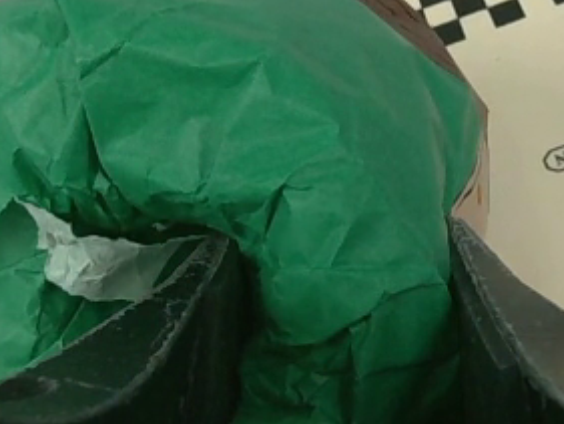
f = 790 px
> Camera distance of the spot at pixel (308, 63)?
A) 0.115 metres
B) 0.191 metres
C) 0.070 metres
A) 0.115 metres
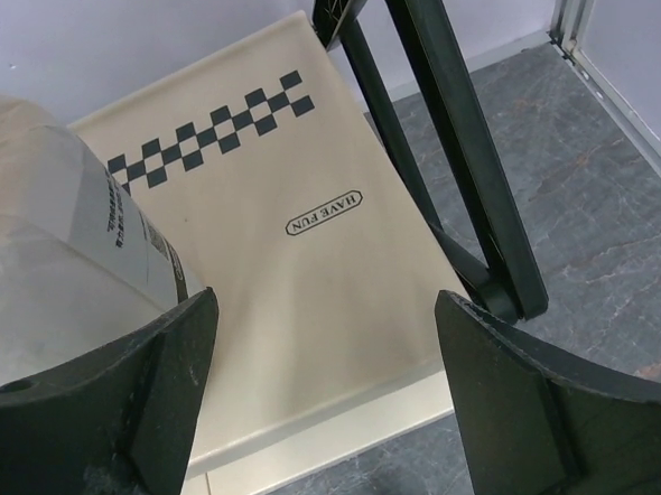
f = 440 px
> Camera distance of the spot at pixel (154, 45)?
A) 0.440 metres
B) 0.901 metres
A) 0.440 metres
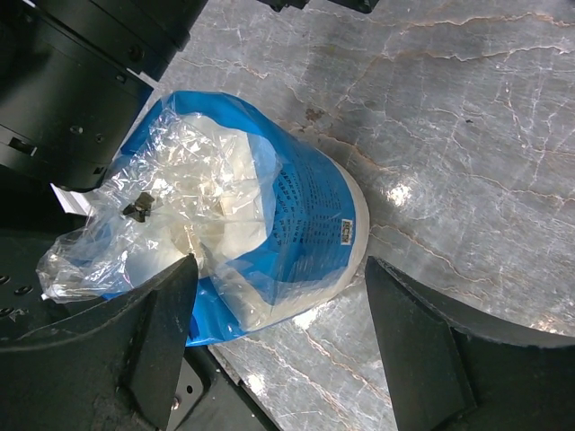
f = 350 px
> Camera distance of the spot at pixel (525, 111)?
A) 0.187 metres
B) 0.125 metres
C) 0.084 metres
A) 0.187 metres
